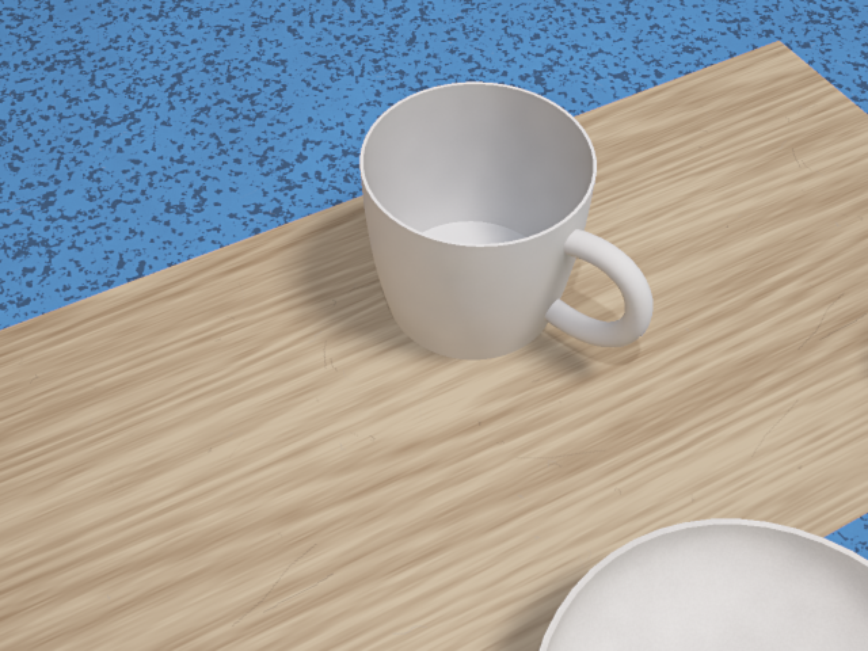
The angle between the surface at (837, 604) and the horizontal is 51°.
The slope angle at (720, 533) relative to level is 83°.
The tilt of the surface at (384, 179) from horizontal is 86°.
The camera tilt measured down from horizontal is 53°.
